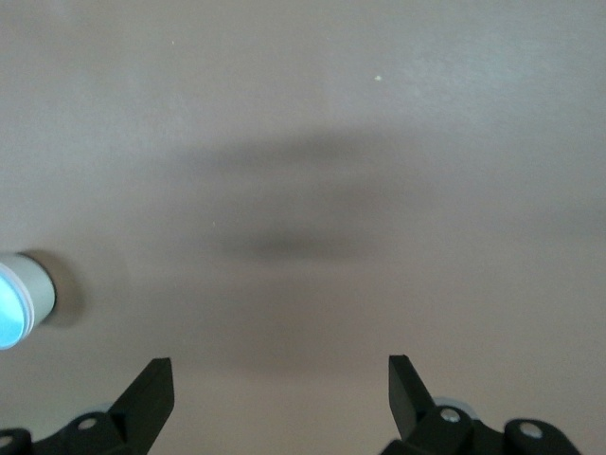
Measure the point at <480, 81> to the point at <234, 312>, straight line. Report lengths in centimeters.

around 36.9 centimeters

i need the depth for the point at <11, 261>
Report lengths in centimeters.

around 47.7 centimeters

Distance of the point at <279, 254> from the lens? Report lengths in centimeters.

around 42.5 centimeters

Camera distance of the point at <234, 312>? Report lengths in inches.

around 18.2 inches

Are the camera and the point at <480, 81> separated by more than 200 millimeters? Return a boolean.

true

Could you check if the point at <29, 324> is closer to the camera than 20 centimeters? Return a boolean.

false

